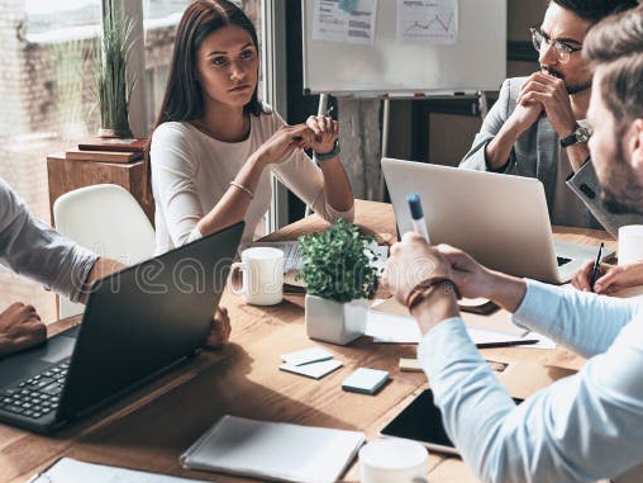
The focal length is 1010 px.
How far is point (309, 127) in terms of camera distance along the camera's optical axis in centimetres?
248

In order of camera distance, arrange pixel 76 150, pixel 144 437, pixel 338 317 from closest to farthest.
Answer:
pixel 144 437 < pixel 338 317 < pixel 76 150

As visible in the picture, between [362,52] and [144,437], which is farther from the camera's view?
[362,52]

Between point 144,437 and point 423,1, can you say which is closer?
point 144,437

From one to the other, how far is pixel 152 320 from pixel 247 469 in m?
0.31

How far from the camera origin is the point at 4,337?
5.34 ft

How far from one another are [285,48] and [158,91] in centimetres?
84

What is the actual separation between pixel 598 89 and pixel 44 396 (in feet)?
2.91

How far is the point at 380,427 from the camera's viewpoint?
4.70ft

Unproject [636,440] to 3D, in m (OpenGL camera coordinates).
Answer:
(0.34, -0.21, -1.11)

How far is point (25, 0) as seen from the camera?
312 cm

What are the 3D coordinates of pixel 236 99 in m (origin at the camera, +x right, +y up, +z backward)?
(-0.22, 0.36, -2.56)

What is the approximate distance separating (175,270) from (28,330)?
352 mm

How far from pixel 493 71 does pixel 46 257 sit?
7.42 feet

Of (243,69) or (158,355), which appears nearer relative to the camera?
(158,355)

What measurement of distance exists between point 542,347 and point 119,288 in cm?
77

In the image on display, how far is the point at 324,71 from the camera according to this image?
153 inches

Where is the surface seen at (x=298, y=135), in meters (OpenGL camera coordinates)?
(-0.06, 0.26, -2.44)

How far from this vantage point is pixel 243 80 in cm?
255

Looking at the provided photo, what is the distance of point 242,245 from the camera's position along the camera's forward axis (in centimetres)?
242

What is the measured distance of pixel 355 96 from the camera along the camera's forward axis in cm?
389

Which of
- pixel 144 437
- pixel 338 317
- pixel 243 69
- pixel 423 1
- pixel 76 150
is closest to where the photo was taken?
pixel 144 437

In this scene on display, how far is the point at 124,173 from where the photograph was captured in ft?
10.1
